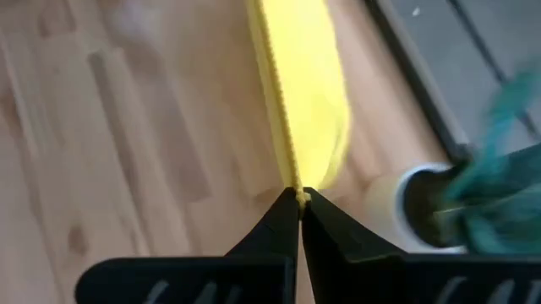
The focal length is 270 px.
the depth at the spot at pixel (131, 197)? -> 32.1 cm
the depth at the spot at pixel (45, 68)? -> 34.2 cm
the depth at the spot at pixel (22, 30)? -> 34.9 cm
the depth at the spot at pixel (81, 231)? -> 30.4 cm
